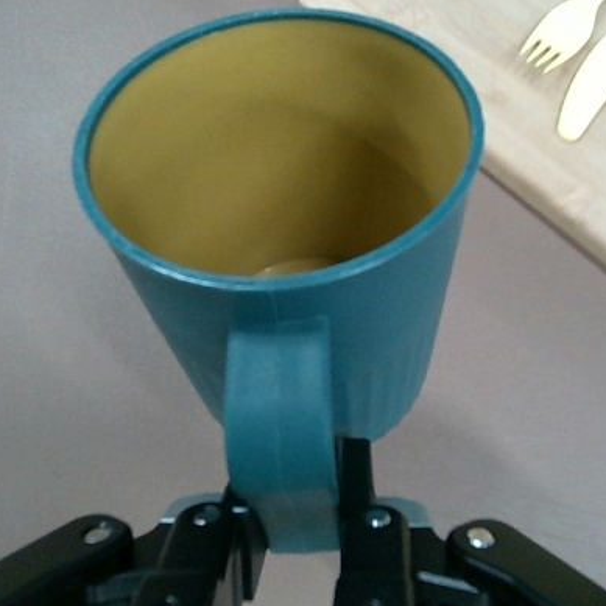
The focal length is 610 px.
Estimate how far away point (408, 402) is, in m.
0.171
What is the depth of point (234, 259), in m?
0.188
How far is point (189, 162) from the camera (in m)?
0.156
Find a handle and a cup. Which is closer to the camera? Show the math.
Handle: at (279, 418), depth ≈ 9.9 cm
Cup: at (276, 183), depth ≈ 17.4 cm
Depths: 9.9 < 17.4
Closer: handle
